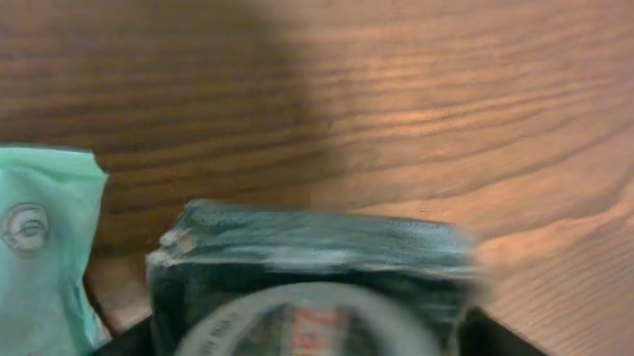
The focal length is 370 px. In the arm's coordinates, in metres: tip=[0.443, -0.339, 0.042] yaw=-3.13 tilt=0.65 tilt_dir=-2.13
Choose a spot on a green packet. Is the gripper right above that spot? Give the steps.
Green packet: at (312, 301)
Where the gripper would land: (310, 329)
Gap right in the picture ≈ -0.009 m
Gap up in the picture ≈ 0.012 m
Picture right, in the arm's axes = (cos(yaw), sin(yaw)) = (cos(-3.13), sin(-3.13)) = (-1.000, -0.012)
Picture up, in the arm's axes = (-sin(yaw), cos(yaw)) = (0.012, -1.000)
Move = gap right × picture right + gap up × picture up = -0.009 × (-1.000, -0.012) + 0.012 × (0.012, -1.000) = (0.009, -0.012) m
New position = tip + move = (0.443, -0.339) + (0.009, -0.012) = (0.452, -0.351) m
Length of the move = √(0.009² + (-0.012)²) = 0.015 m
Lined up (within 0.02 m)? 0.015 < 0.02, so yes
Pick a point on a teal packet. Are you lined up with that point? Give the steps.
Teal packet: at (24, 191)
Where the gripper would land: (310, 329)
Gap right in the picture ≈ -0.069 m
Gap up in the picture ≈ 0.035 m
Picture right, in the arm's axes = (cos(yaw), sin(yaw)) = (cos(-3.13), sin(-3.13)) = (-1.000, -0.012)
Picture up, in the arm's axes = (-sin(yaw), cos(yaw)) = (0.012, -1.000)
Move = gap right × picture right + gap up × picture up = -0.069 × (-1.000, -0.012) + 0.035 × (0.012, -1.000) = (0.069, -0.034) m
New position = tip + move = (0.443, -0.339) + (0.069, -0.034) = (0.512, -0.373) m
Length of the move = √(0.069² + (-0.034)²) = 0.077 m
Lined up (within 0.02 m)? 0.077 ≥ 0.02, so no
